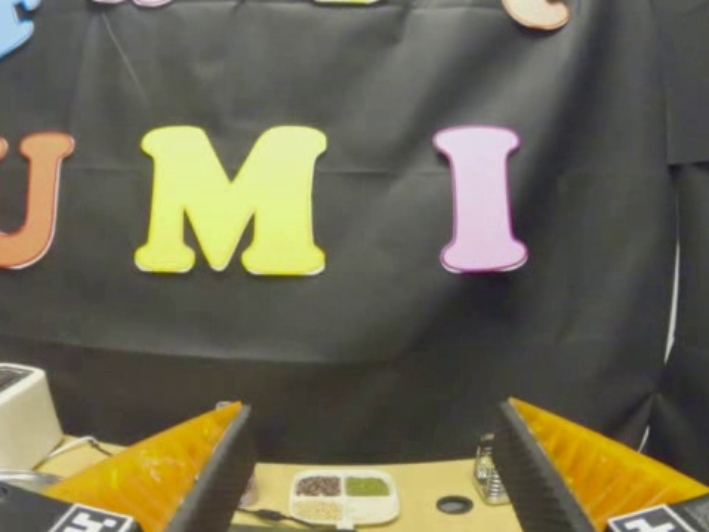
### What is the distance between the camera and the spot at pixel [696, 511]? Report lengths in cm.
6.4

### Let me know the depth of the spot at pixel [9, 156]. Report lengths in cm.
75.7

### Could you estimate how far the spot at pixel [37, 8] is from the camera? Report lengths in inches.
29.0

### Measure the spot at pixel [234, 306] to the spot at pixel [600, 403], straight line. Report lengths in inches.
30.8

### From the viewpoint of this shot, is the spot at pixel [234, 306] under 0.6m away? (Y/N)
N

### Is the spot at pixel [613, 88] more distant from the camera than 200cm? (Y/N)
N

